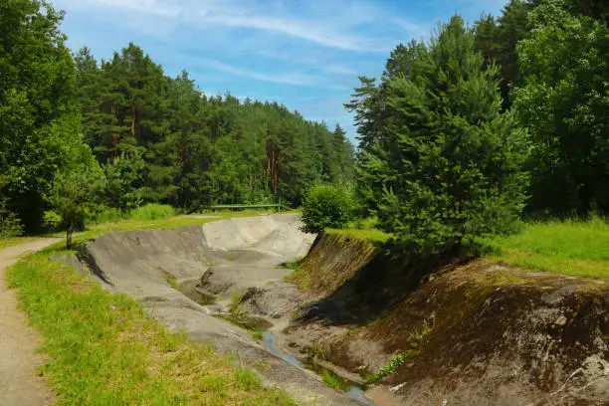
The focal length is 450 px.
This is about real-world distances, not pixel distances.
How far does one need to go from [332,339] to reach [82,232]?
25887 millimetres

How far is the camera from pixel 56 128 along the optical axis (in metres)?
38.2

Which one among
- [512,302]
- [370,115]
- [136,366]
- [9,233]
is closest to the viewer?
[136,366]

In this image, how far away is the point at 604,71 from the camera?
22.0 metres

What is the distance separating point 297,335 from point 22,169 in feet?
86.6

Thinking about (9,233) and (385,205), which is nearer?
(385,205)

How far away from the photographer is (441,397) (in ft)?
37.0

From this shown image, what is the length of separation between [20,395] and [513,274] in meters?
12.7

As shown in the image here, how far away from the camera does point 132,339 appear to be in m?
11.4

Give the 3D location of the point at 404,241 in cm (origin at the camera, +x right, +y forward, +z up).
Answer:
(367, 1636, -140)

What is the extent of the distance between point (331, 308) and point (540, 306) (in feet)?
38.0

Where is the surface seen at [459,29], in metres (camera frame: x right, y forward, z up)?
(6.05, 17.45, 6.79)

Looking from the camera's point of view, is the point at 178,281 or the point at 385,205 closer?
the point at 385,205

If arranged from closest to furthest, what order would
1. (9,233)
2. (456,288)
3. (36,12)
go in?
(456,288), (9,233), (36,12)

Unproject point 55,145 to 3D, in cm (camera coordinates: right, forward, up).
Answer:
(-2012, 3603, 462)

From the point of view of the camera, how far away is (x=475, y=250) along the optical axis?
16328mm

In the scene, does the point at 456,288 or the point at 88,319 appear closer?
the point at 88,319

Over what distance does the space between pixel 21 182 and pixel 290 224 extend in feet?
96.6

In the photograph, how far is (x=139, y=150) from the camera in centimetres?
6556

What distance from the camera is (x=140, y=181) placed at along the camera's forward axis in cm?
6769

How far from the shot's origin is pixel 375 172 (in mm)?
19734

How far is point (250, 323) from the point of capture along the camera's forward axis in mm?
22250

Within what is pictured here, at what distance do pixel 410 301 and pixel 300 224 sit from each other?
129 ft
